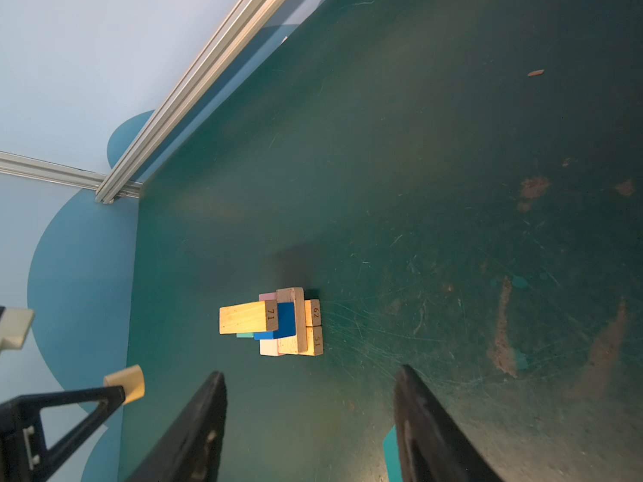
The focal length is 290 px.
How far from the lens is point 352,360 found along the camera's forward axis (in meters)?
0.280

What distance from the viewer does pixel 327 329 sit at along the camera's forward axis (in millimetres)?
301

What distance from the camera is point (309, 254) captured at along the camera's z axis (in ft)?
1.075

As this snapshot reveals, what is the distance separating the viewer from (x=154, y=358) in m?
0.577

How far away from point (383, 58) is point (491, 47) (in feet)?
0.322

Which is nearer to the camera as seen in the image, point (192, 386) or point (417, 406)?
point (417, 406)

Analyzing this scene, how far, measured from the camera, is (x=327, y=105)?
33.1 centimetres

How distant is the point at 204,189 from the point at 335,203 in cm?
30.8

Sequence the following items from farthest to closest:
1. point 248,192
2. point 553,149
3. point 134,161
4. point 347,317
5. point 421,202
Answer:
1. point 134,161
2. point 248,192
3. point 347,317
4. point 421,202
5. point 553,149

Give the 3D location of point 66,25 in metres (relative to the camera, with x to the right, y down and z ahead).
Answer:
(-0.351, -0.276, 0.354)

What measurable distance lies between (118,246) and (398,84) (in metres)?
0.772

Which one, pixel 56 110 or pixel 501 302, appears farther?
pixel 56 110

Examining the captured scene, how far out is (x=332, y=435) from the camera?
0.286m

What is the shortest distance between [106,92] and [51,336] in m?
0.514

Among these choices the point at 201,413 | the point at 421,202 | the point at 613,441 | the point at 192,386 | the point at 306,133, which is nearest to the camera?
the point at 201,413

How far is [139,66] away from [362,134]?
15.41 inches

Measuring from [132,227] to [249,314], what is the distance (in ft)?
2.201

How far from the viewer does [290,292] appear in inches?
11.86

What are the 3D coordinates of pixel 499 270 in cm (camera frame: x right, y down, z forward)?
(12.1, 1.8, 21.0)

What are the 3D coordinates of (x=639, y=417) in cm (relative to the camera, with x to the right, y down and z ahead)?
(16.2, 8.4, 16.6)

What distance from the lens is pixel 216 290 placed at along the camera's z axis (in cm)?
44.6

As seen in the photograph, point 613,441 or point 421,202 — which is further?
point 421,202

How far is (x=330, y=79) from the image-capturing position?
1.090 feet
